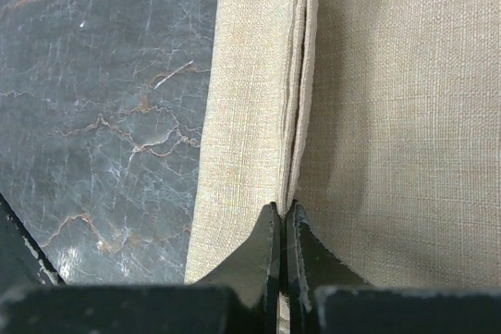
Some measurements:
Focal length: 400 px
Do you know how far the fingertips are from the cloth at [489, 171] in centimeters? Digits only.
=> 7.0
